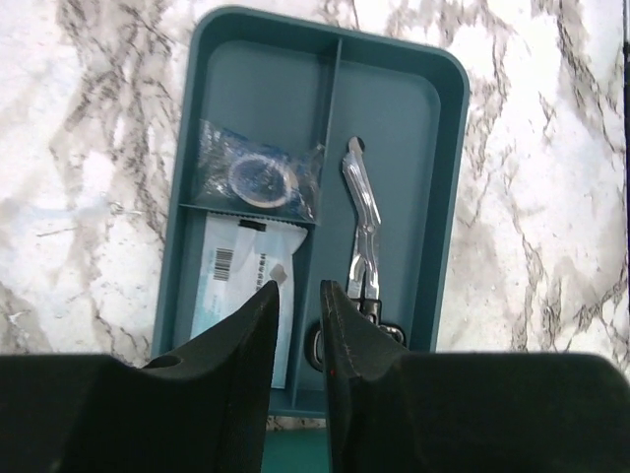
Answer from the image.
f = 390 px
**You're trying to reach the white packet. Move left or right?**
Left.

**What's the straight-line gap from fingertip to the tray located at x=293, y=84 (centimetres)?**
14.2 cm.

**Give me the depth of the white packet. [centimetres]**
23.3 cm.

